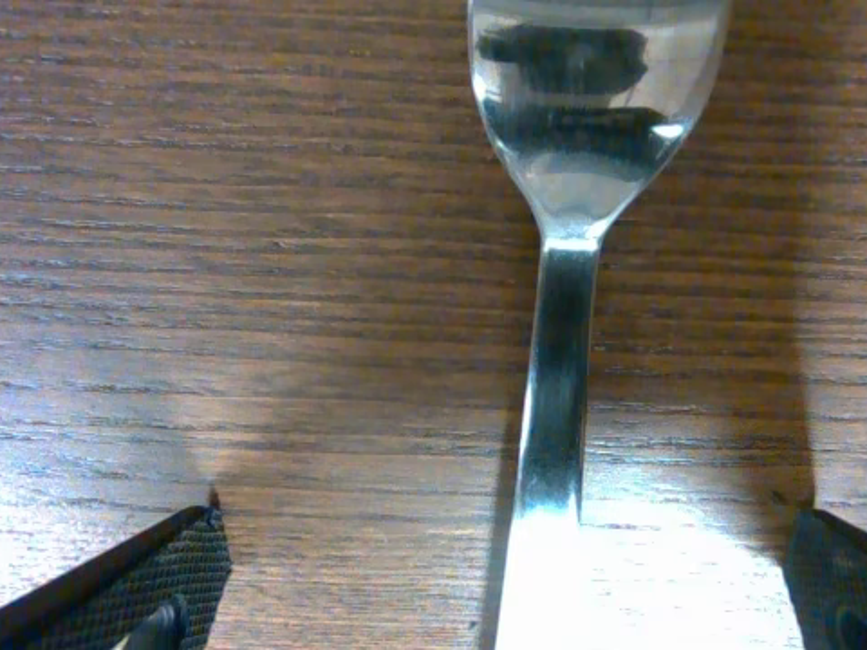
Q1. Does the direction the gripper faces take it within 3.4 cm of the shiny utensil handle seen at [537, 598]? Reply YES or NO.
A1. YES.

